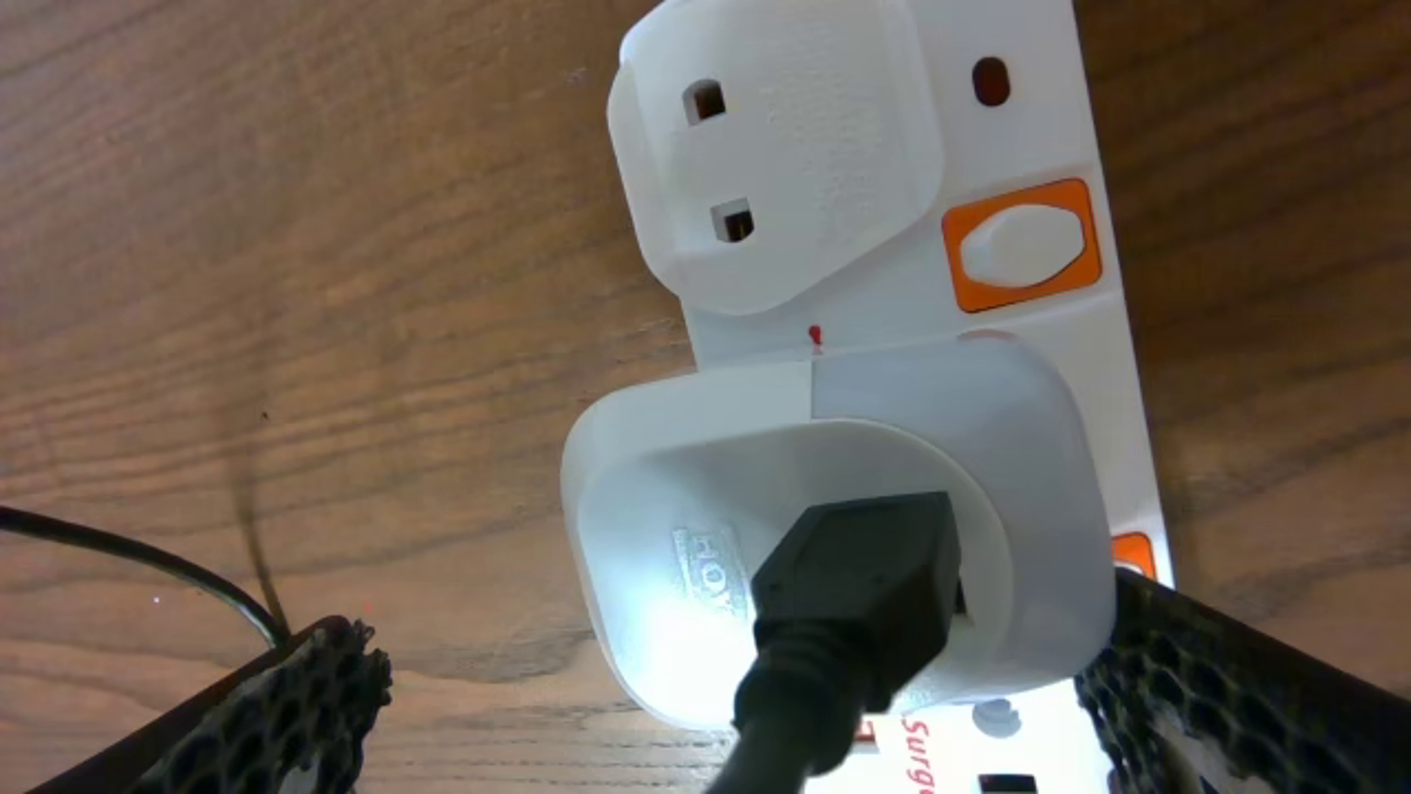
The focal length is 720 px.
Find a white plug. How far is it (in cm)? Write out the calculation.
Position in the image: (772, 109)
Endpoints: (624, 178), (930, 102)
Span in the image = sqrt((930 - 624)^2 + (178 - 102)^2) = 315 px
Real span ≈ 4.6 cm
Depth = focal length * real span / span in the image = 720 * 4.6 / 315 = 10.5 cm
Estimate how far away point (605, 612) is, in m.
0.10
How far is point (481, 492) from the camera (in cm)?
17.2
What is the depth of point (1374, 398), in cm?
11.3
